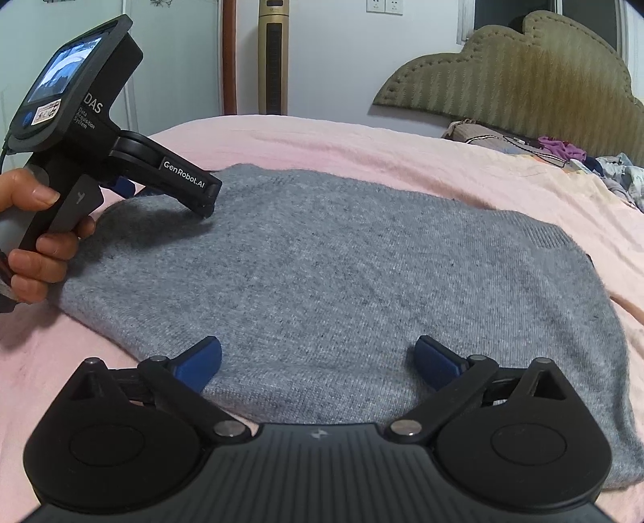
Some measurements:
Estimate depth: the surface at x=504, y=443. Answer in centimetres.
About 5 centimetres.
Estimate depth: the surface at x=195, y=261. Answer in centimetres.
About 19 centimetres.
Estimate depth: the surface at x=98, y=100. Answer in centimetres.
About 11 centimetres.
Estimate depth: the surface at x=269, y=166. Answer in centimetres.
About 38 centimetres.
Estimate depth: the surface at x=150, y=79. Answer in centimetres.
About 79 centimetres.
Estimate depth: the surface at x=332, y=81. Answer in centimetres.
About 125 centimetres.
